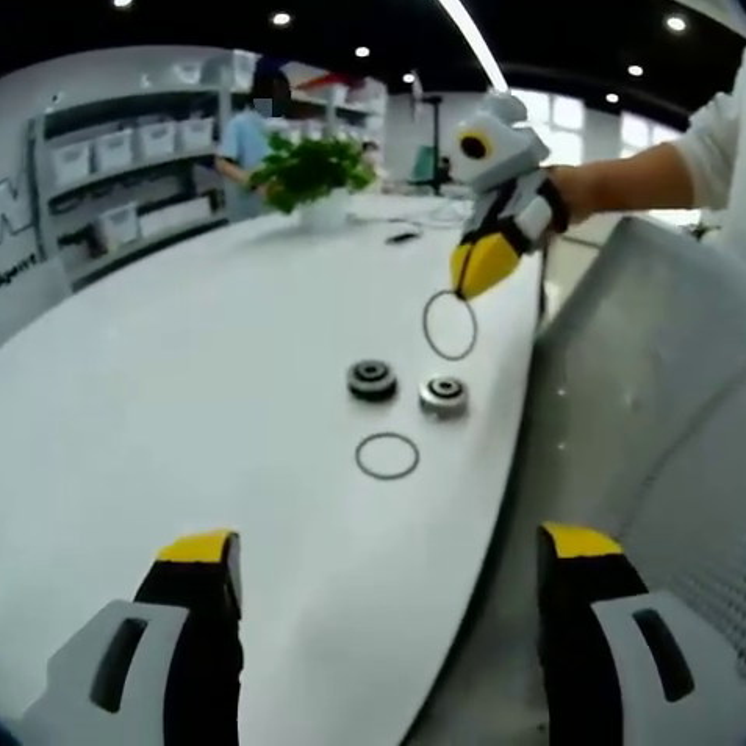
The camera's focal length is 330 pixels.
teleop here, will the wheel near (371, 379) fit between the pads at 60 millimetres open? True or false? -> true
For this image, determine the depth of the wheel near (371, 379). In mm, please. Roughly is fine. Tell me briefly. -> Somewhere near 275 millimetres.
